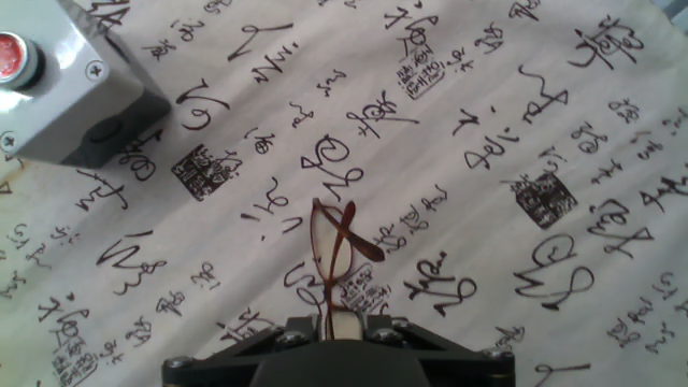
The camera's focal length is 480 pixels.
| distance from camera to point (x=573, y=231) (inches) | 12.8 |
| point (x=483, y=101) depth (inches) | 13.1 |
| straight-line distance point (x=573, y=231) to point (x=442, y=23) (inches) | 6.5 |
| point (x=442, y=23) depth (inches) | 13.0 |
